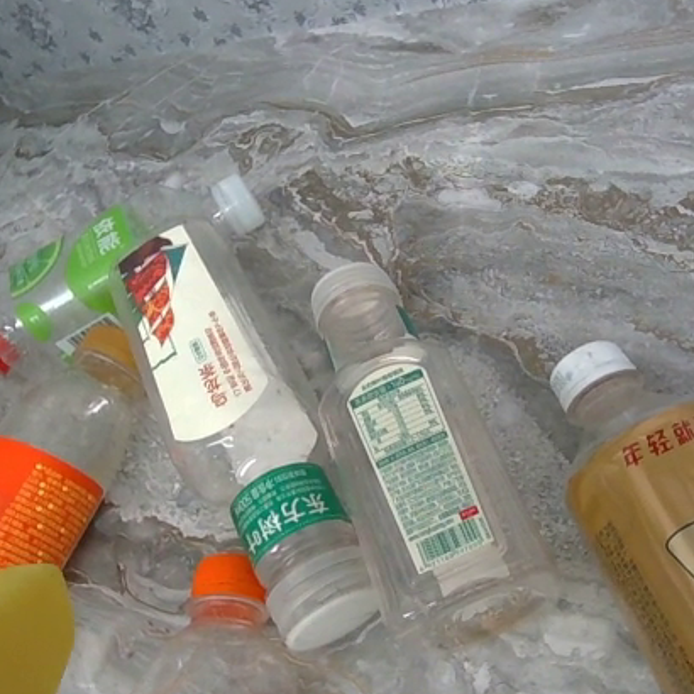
Q: A scanner reads this picture one horizontal line at a time, beginning with the bottom line. Which of the green-and-white-labelled bottle at (429, 469) or the orange-capped bottle at (225, 672) does it reach first?
[A] the green-and-white-labelled bottle [B] the orange-capped bottle
A: [B]
Q: Along the camera's left-right direction, which way would the green-and-white-labelled bottle at (429, 469) have to move to get farther from the tan-labelled bottle at (691, 518): right or left?
[A] right [B] left
A: [B]
Q: If I poke the left side of the orange-capped bottle at (225, 672), as seen in the image, does it move closer to the green-and-white-labelled bottle at (429, 469)?
[A] no [B] yes
A: [B]
Q: After rotating the image 180 degrees, does the tan-labelled bottle at (691, 518) appear to the left of the orange-capped bottle at (225, 672)?
[A] yes [B] no
A: [A]
